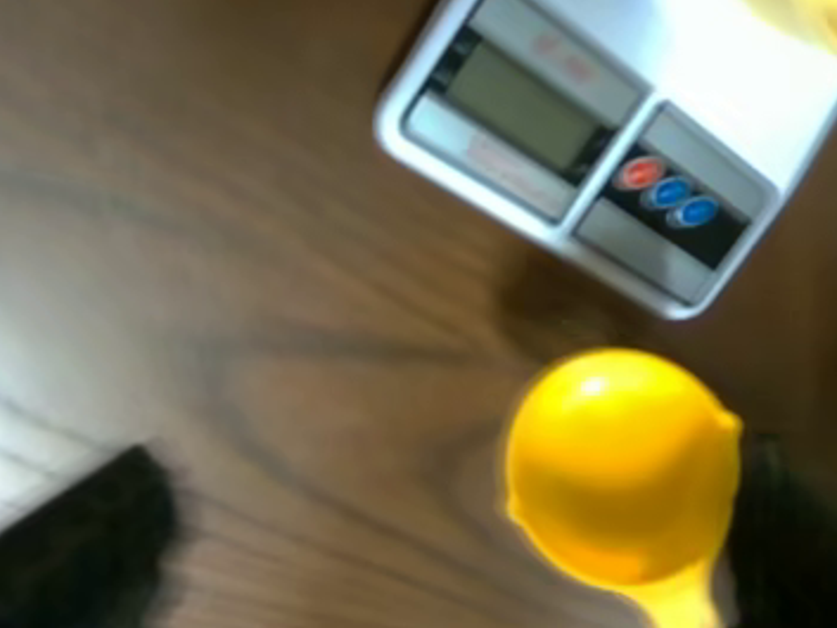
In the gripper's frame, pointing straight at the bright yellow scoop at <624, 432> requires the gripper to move down.
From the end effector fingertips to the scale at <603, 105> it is 7.0 in.
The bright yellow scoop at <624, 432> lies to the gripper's right.
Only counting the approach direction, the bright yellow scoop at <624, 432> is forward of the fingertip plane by 3.7 in.
